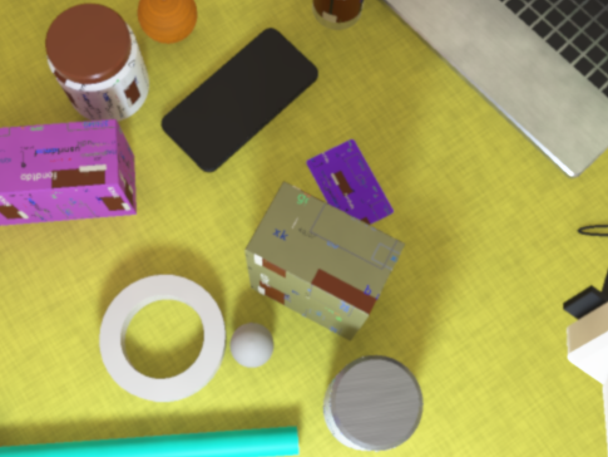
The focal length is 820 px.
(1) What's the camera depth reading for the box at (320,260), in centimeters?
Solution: Approximately 62.4 centimeters.
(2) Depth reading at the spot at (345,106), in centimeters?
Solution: The depth is 82.9 centimeters.
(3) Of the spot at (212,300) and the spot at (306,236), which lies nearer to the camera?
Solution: Closer: the spot at (306,236)
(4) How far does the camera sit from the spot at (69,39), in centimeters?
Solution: Depth: 72.6 centimeters.
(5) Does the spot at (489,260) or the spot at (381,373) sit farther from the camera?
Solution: My answer is the spot at (489,260).
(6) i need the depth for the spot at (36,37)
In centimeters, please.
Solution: I'd say 83.7 centimeters.
